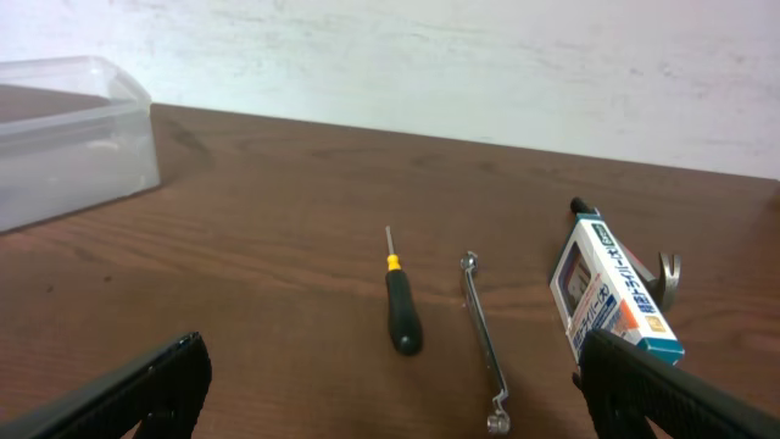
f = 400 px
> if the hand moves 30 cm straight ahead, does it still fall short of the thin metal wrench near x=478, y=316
no
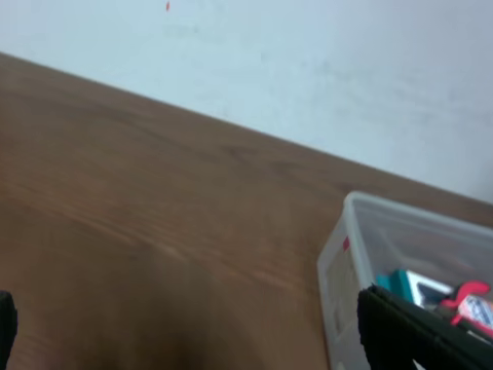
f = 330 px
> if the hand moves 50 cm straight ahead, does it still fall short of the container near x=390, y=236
no
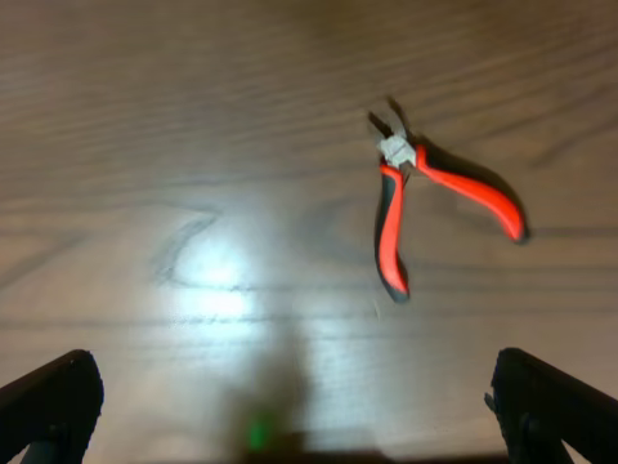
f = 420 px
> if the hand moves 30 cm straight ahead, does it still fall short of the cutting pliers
no
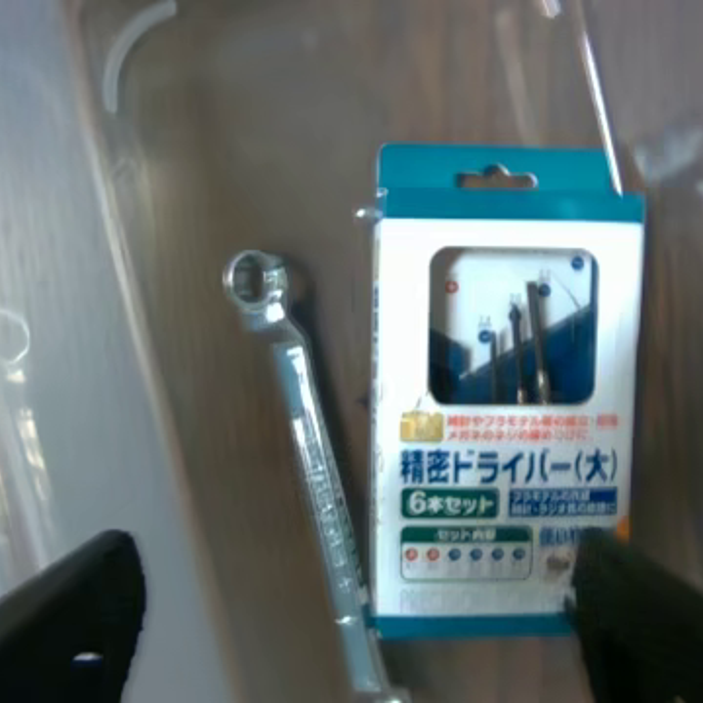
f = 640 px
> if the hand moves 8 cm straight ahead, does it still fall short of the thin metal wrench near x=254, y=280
yes
